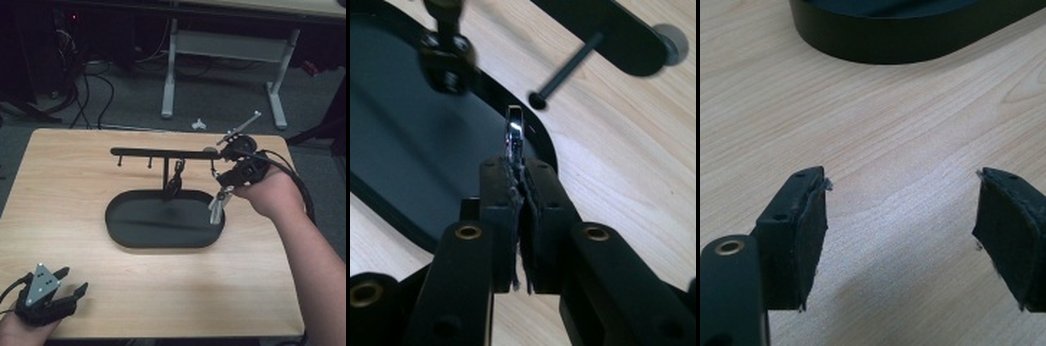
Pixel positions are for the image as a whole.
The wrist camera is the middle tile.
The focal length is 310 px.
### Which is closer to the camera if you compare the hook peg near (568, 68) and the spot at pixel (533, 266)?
The spot at pixel (533, 266)

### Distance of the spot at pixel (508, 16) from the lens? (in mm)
326 mm

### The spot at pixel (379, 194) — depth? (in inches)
10.8 in

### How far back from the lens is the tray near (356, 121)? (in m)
0.281 m

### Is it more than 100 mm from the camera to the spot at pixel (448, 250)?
No

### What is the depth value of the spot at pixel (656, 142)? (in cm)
33.2 cm

